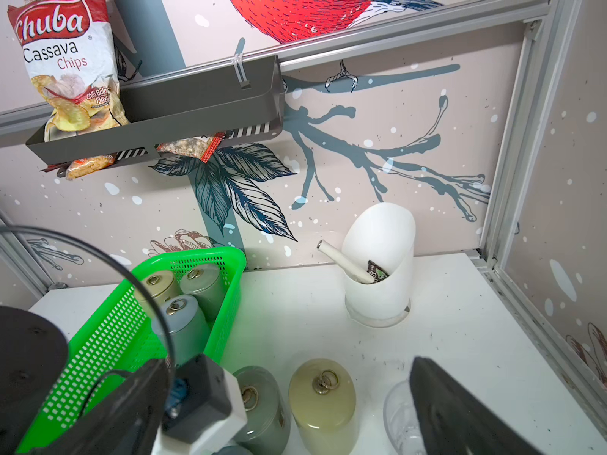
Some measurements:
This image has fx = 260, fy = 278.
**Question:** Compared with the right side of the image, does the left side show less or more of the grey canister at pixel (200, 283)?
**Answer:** more

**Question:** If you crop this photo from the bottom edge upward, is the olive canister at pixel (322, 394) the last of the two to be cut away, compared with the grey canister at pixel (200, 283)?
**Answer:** no

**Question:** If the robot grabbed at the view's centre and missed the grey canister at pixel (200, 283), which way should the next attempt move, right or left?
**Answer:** left

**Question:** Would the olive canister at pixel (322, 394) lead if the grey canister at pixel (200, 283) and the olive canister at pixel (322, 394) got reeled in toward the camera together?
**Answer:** yes

